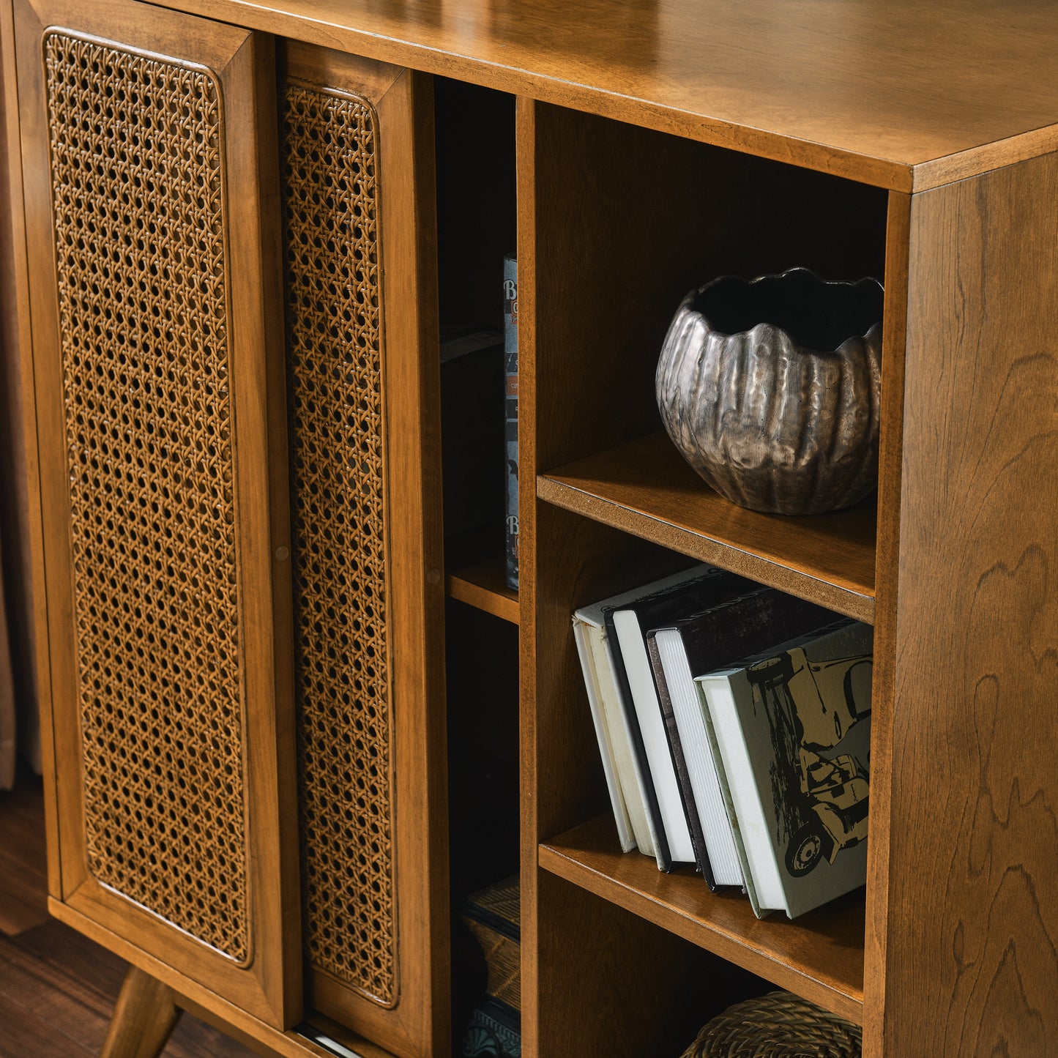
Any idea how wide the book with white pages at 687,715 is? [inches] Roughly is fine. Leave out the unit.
5
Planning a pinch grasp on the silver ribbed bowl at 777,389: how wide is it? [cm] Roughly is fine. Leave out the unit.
16
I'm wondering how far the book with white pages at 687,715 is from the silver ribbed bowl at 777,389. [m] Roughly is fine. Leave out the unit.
0.28
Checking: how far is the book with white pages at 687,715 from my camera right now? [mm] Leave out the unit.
1777
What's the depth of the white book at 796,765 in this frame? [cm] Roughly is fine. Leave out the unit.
175
